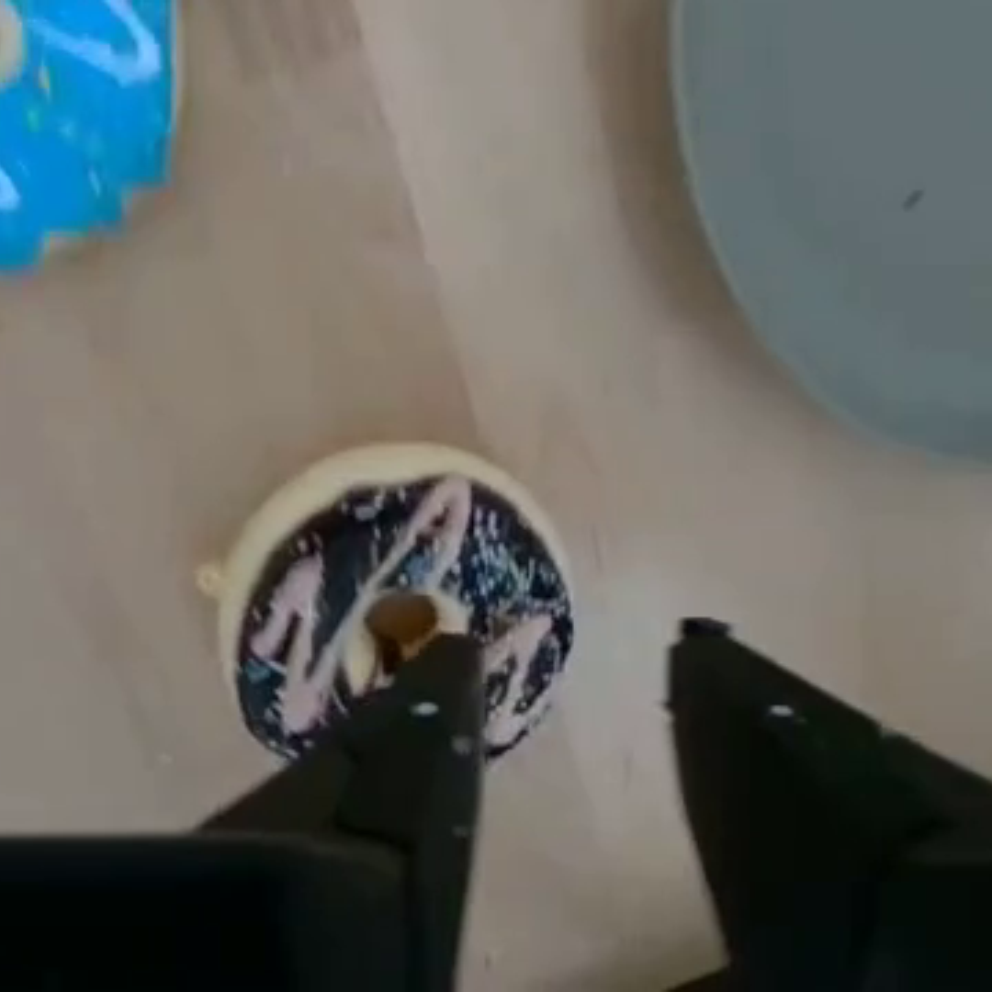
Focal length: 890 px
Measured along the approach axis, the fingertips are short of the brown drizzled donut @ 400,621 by 101mm.
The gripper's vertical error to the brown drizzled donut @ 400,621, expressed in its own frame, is 51mm down.
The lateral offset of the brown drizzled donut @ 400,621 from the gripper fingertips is 33mm to the left.
